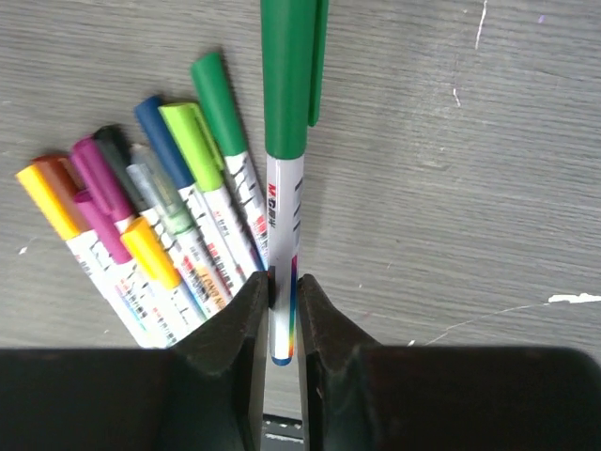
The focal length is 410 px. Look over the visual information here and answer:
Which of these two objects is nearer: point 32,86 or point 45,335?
point 32,86

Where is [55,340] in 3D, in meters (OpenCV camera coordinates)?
(-0.169, 0.079, 0.272)

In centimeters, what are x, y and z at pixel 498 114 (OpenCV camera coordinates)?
(8.1, -4.6, 16.8)

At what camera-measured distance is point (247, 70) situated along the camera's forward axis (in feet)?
0.548

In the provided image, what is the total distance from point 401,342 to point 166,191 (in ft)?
0.524

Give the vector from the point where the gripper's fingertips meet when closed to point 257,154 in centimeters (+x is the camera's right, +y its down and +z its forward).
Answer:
(-1.2, -5.2, 3.8)

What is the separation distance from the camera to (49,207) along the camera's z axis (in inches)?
7.87

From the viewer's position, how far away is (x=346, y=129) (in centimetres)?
17.7

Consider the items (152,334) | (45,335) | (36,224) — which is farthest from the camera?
(45,335)

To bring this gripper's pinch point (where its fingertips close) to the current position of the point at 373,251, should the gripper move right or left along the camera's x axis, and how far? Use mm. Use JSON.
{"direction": "right", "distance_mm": 45}

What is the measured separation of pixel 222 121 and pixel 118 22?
56 millimetres

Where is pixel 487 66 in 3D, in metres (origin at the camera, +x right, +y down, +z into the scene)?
(0.072, -0.061, 0.159)

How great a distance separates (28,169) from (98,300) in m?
0.093

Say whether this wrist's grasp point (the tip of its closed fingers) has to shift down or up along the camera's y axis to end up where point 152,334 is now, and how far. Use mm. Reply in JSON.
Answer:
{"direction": "down", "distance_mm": 47}

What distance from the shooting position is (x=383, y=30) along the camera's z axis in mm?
155

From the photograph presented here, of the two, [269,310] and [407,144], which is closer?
[269,310]

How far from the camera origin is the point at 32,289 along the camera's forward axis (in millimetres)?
248

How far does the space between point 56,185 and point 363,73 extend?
152mm

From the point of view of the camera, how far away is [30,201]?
0.211m

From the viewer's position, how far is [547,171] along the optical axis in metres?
0.179

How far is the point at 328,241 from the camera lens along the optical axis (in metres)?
0.209

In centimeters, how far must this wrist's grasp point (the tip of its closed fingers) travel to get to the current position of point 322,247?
6.5

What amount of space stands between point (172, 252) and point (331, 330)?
0.467ft

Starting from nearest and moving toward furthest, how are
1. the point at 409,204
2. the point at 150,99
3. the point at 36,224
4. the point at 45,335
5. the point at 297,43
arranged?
the point at 297,43, the point at 150,99, the point at 409,204, the point at 36,224, the point at 45,335

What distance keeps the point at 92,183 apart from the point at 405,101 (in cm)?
14.4

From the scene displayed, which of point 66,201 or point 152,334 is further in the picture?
point 152,334

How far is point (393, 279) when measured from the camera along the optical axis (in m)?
0.218
